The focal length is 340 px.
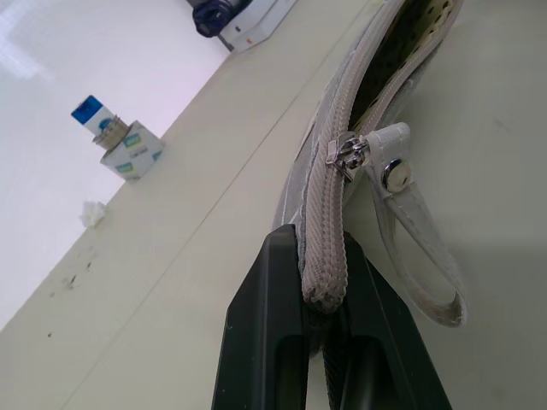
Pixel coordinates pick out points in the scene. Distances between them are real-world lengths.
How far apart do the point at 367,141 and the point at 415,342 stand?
0.133ft

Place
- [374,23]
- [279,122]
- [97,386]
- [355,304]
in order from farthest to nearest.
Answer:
1. [279,122]
2. [97,386]
3. [374,23]
4. [355,304]

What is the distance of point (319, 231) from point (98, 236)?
1.657 ft

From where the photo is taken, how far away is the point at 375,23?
0.344ft

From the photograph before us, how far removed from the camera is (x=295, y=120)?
0.298m

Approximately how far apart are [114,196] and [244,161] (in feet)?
1.220

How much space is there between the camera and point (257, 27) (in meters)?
0.536

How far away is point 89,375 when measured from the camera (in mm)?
257

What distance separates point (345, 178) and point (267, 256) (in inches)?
1.03

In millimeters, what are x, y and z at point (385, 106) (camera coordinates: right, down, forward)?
(33, -30, 100)

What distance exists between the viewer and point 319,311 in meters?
0.064

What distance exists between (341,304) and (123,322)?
0.865ft

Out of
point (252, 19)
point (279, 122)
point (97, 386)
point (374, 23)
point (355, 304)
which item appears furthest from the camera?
point (252, 19)

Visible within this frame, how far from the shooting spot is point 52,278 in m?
0.526

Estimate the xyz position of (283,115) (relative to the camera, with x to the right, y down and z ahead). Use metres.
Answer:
(0.009, -0.086, 0.320)

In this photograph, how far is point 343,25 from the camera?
0.363 meters

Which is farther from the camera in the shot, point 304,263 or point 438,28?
point 438,28

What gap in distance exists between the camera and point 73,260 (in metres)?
0.509

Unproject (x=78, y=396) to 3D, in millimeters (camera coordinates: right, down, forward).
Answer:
(-146, 142, 248)

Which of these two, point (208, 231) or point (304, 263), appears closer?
point (304, 263)

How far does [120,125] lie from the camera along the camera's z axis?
526 millimetres

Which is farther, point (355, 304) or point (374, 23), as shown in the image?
point (374, 23)

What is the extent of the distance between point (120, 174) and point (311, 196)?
0.539 metres
